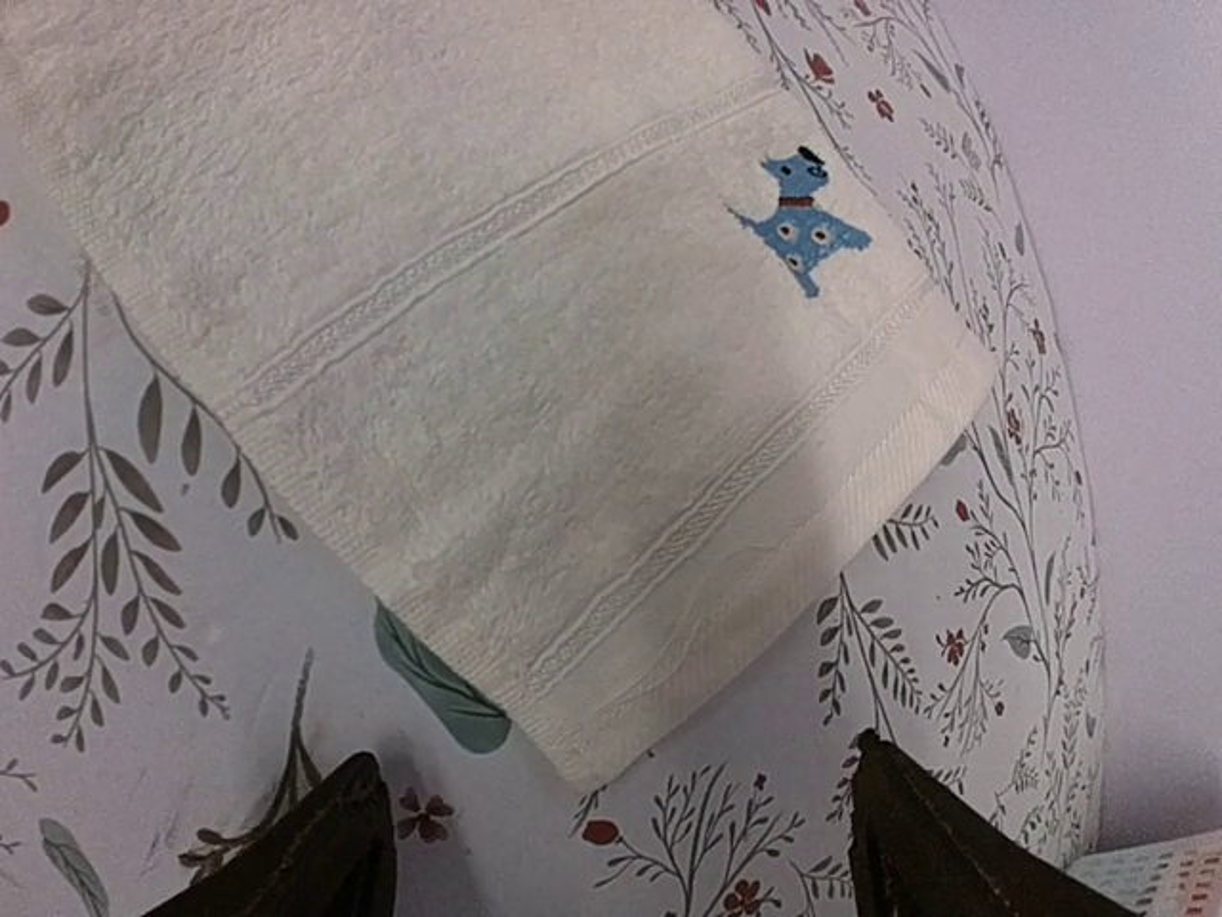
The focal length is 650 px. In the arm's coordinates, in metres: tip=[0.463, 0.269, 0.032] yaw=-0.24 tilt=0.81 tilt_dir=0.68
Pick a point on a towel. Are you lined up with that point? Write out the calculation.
Towel: pixel (545, 304)
Spot straight below the gripper: (550, 750)
Offset right in the picture ≈ -0.001 m
Offset up in the picture ≈ 0.088 m
Picture right, in the arm's axes = (cos(yaw), sin(yaw)) = (cos(-0.24), sin(-0.24)) = (0.971, -0.238)
Picture up, in the arm's axes = (-sin(yaw), cos(yaw)) = (0.238, 0.971)
Move = offset right · picture right + offset up · picture up = -0.001 · (0.971, -0.238) + 0.088 · (0.238, 0.971) = (0.020, 0.086) m
New position = tip + move = (0.463, 0.269) + (0.020, 0.086) = (0.483, 0.355) m
Length of the move = √(0.020² + 0.086²) = 0.088 m
Lined up (within 0.02 m)? 0.088 ≥ 0.02, so no
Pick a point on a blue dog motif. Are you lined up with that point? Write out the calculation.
Blue dog motif: pixel (804, 234)
Spot straight below the gripper: (550, 750)
Offset right in the picture ≈ 0.079 m
Offset up in the picture ≈ 0.127 m
Picture right, in the arm's axes = (cos(yaw), sin(yaw)) = (cos(-0.24), sin(-0.24)) = (0.971, -0.238)
Picture up, in the arm's axes = (-sin(yaw), cos(yaw)) = (0.238, 0.971)
Move = offset right · picture right + offset up · picture up = 0.079 · (0.971, -0.238) + 0.127 · (0.238, 0.971) = (0.107, 0.105) m
New position = tip + move = (0.463, 0.269) + (0.107, 0.105) = (0.570, 0.374) m
Length of the move = √(0.107² + 0.105²) = 0.150 m
Lined up (within 0.02 m)? 0.150 ≥ 0.02, so no
